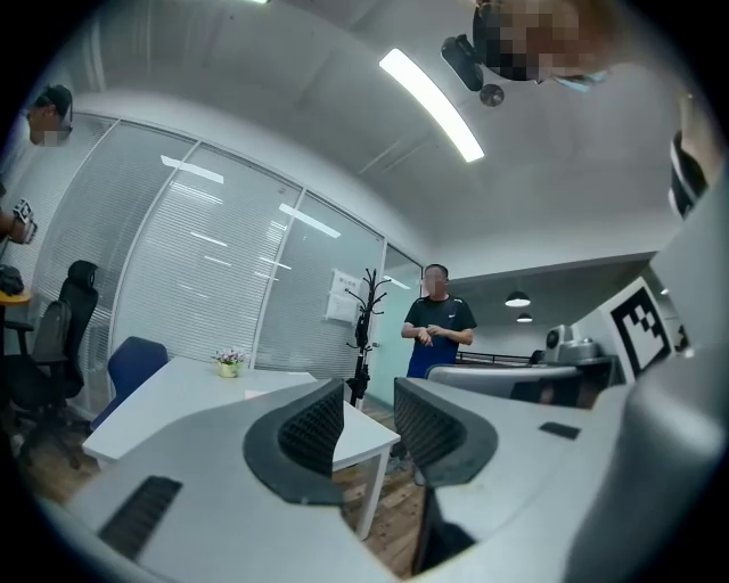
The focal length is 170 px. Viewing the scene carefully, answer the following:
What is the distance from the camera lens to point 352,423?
0.634 metres

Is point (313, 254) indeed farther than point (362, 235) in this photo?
No

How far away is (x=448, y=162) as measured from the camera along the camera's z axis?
6.452ft

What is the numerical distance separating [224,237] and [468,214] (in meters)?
3.073

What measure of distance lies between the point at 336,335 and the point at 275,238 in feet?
3.261

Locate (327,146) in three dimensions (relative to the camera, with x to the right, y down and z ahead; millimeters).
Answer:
(-458, -1721, 1656)

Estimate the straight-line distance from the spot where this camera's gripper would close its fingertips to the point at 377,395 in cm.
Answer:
221.9

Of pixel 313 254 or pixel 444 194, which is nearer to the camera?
pixel 313 254

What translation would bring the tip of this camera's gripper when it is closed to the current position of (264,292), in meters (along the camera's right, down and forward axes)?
(-0.771, -0.044, 1.075)

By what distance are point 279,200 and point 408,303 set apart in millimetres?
1901

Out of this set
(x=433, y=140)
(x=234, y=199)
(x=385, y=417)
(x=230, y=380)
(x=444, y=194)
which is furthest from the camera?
(x=444, y=194)

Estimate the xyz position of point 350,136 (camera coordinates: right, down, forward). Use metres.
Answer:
(-0.210, -2.067, 1.820)

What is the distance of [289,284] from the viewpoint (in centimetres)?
132.1

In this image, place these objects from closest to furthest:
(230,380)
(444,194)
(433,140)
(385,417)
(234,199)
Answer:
1. (230,380)
2. (234,199)
3. (433,140)
4. (385,417)
5. (444,194)

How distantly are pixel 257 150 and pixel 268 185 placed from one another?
40.5 centimetres

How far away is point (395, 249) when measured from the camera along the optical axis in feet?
7.236

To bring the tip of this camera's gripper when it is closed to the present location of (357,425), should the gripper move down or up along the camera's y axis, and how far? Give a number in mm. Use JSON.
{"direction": "down", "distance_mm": 521}

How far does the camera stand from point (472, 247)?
2.210 meters

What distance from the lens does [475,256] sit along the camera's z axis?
2.136 meters

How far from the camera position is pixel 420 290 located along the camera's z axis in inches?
96.88

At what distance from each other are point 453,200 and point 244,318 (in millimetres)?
3337

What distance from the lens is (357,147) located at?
1.946 m

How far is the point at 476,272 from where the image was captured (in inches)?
81.80

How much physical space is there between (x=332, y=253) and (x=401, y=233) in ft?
3.725

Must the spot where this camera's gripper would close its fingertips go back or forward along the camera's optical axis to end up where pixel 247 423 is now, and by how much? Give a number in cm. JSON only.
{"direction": "back", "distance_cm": 6.3}

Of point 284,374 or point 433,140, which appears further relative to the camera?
point 433,140

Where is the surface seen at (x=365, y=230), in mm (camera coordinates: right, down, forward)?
(-11, -682, 1874)
